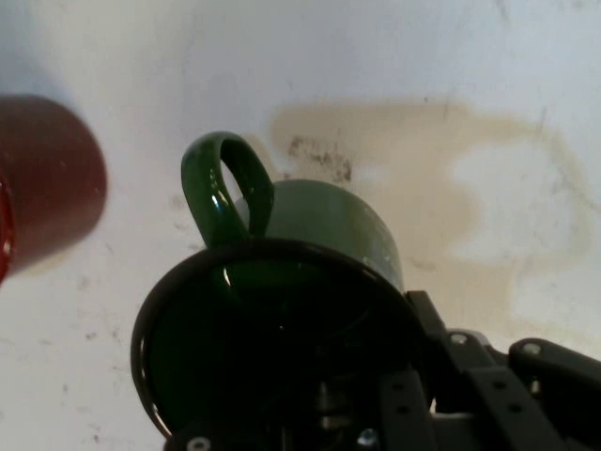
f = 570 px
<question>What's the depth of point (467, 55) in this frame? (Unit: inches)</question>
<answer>10.3 in</answer>
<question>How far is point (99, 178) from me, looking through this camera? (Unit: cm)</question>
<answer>30.8 cm</answer>
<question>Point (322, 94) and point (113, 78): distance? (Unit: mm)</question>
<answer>111 mm</answer>
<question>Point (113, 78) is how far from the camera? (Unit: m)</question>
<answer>0.298 m</answer>
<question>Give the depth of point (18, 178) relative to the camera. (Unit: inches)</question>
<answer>9.2 in</answer>
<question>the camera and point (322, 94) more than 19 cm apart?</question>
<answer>Yes</answer>
